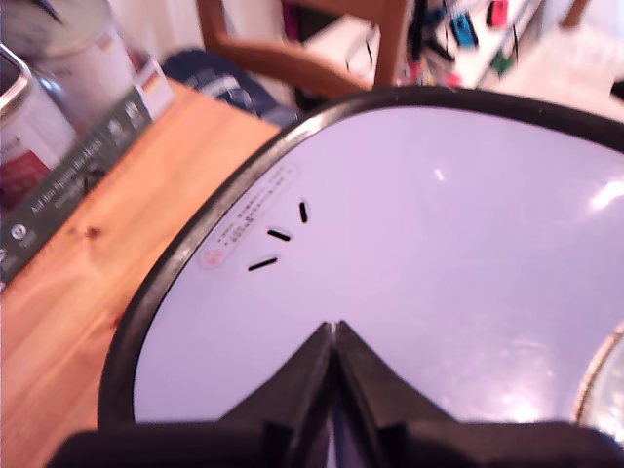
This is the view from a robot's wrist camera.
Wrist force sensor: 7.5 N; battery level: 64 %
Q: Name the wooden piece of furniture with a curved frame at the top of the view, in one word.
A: Chair
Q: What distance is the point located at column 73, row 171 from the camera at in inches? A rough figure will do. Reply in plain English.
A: The point located at column 73, row 171 sits about 17 in away.
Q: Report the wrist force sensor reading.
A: The wrist force sensor reads 7.5 N.
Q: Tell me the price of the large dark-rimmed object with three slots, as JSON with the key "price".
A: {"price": "can't tell from the photo"}
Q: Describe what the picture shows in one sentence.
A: A close-up view past dark gripper fingers shows a large, shiny, pale surface with a dark rim and three small slots, on a wooden table with containers and a chair nearby.
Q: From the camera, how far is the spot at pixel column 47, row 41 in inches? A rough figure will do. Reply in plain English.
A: It's roughly 15 in from the lens.
